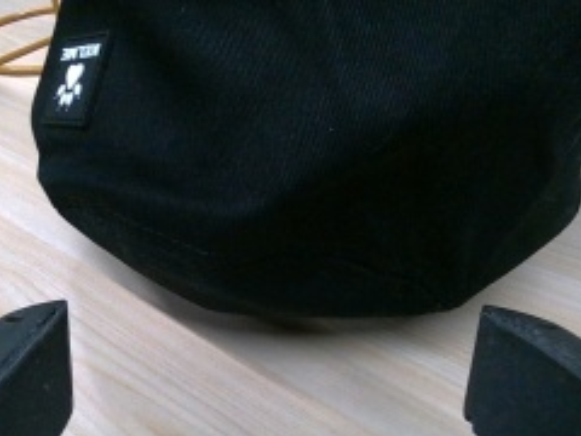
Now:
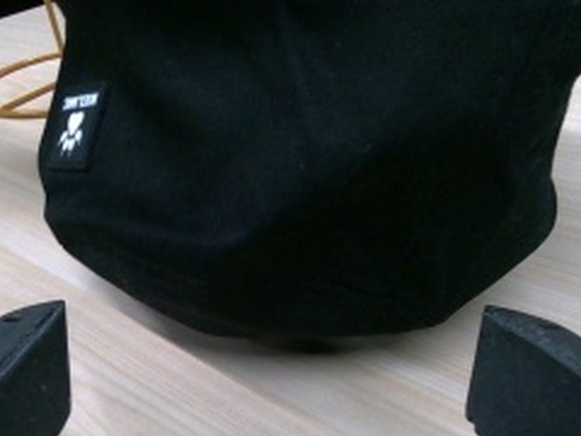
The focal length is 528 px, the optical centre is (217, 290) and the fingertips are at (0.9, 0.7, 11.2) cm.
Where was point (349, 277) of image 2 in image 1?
[368, 255]
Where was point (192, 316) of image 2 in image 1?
[196, 289]
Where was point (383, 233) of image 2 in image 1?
[409, 209]
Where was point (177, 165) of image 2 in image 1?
[188, 125]
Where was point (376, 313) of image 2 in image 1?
[392, 294]
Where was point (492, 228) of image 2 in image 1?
[523, 210]
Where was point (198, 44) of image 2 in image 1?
out of view
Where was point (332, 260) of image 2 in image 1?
[352, 236]
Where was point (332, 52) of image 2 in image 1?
[372, 2]
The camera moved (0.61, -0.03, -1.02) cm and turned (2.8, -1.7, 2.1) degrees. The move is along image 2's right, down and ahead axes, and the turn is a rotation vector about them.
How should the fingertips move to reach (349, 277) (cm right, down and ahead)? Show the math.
Same point in image 1: (368, 255)
Lens distortion: small
Without the rotation = (368, 255) rotated by (-2.8, 1.7, -2.1) degrees = (384, 275)
Parallax in x = 384 − 349 = 35 px
Pixels from centre = 384 − 217 = 167 px
Depth = (focal length × move right − pixels from centre × move ahead) ÷ parallax = (528 × 0.61 − 167 × (-1.02)) ÷ 35 = (322.08 − (-170.34)) ÷ 35 = 492.42 ÷ 35 = 14.1 cm
Right of the camera = (x − centre x) × depth ÷ focal length = (349 − 217) × 14.1 ÷ 528 = 3.5 cm
Down from the camera = (y − centre y) × depth ÷ focal length = (277 − 290) × 14.1 ÷ 528 = -0.3 cm
From the fingertips = (right, down, depth) − fingertips = (3.5, -0.3, 14.1) − (0.9, 0.7, 11.2) = (2.6, -1.0, 2.9) cm
Between the fingers? no
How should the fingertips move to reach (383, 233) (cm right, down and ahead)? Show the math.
Same point in image 1: (409, 209)
Lens distortion: small
Without the rotation = (409, 209) rotated by (-2.8, 1.7, -2.1) degrees = (423, 227)
Parallax in x = 423 − 383 = 40 px
Pixels from centre = 423 − 217 = 206 px
Depth = (focal length × move right − pixels from centre × move ahead) ÷ parallax = (528 × 0.61 − 206 × (-1.02)) ÷ 40 = (322.08 − (-210.12)) ÷ 40 = 532.2 ÷ 40 = 13.3 cm
Right of the camera = (x − centre x) × depth ÷ focal length = (383 − 217) × 13.3 ÷ 528 = 4.2 cm
Down from the camera = (y − centre y) × depth ÷ focal length = (233 − 290) × 13.3 ÷ 528 = -1.4 cm
From the fingertips = (right, down, depth) − fingertips = (4.2, -1.4, 13.3) − (0.9, 0.7, 11.2) = (3.3, -2.1, 2.1) cm
Between the fingers? no
